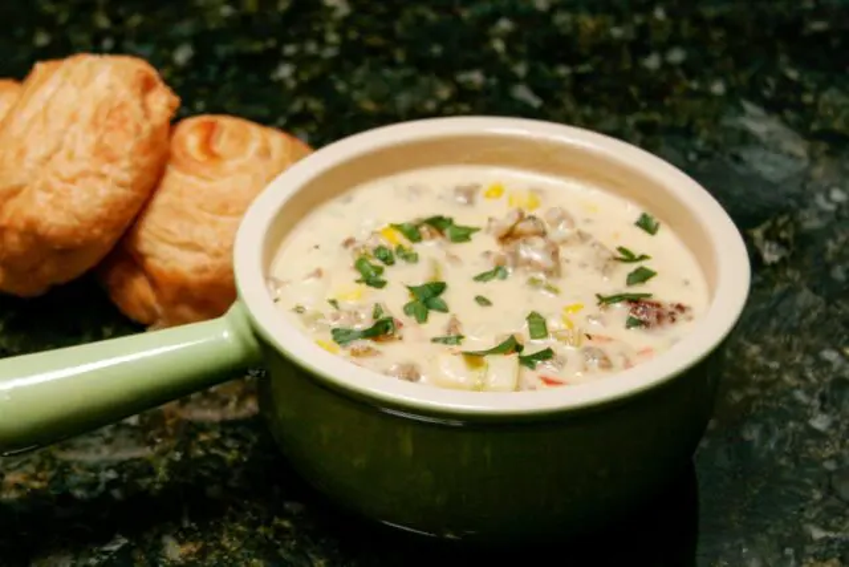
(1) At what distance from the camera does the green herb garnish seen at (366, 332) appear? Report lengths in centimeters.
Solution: From where the picture was taken, the green herb garnish seen at (366, 332) is about 53.6 cm away.
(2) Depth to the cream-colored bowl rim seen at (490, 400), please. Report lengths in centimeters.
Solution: The range from the camera to the cream-colored bowl rim seen at (490, 400) is 49.7 cm.
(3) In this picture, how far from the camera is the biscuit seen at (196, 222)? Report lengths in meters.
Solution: The distance between the lens and the biscuit seen at (196, 222) is 0.597 m.
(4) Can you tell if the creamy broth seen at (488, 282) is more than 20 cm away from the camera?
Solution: yes
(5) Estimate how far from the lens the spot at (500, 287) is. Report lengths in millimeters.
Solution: From where the picture was taken, the spot at (500, 287) is about 558 mm away.
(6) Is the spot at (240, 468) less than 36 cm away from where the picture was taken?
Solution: no
